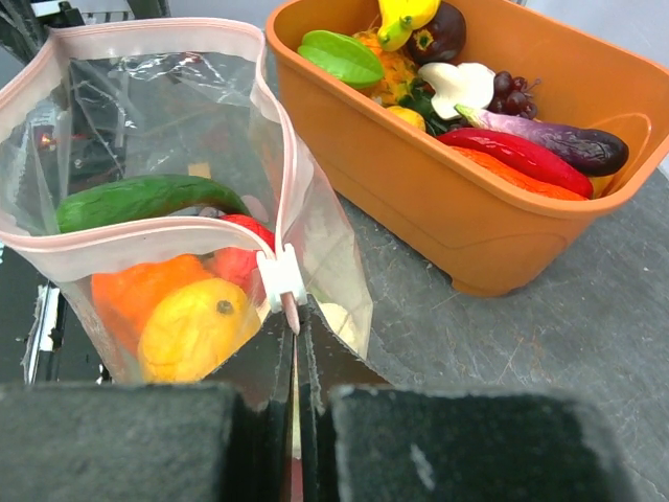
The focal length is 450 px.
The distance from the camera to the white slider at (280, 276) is 11.5 cm.
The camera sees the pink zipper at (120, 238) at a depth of 12.1 cm.
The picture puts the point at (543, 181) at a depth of 42.8 cm.
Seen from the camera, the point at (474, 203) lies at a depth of 37.8 cm.
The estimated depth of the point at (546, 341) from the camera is 46.5 cm.
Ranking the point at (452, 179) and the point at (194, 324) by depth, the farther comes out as the point at (452, 179).
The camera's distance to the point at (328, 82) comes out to 40.5 cm.
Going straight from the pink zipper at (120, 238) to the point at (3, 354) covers 37.6 cm.
